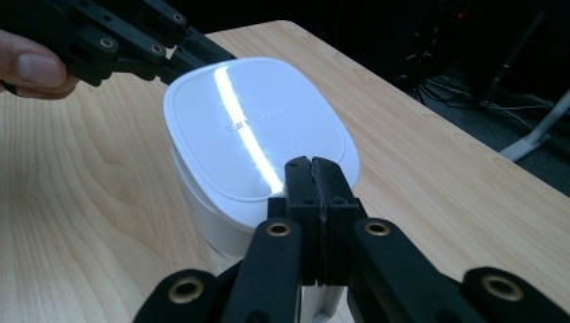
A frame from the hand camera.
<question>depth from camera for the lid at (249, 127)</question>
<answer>Its depth is about 12.1 centimeters.</answer>
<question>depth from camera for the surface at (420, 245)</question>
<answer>Its depth is about 23.5 centimeters.</answer>
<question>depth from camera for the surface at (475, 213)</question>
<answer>Its depth is about 26.1 centimeters.</answer>
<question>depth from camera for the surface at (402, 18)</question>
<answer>Its depth is about 134.2 centimeters.</answer>
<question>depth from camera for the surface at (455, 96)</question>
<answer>Its depth is about 160.9 centimeters.</answer>
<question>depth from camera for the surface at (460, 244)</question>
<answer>Its depth is about 23.9 centimeters.</answer>
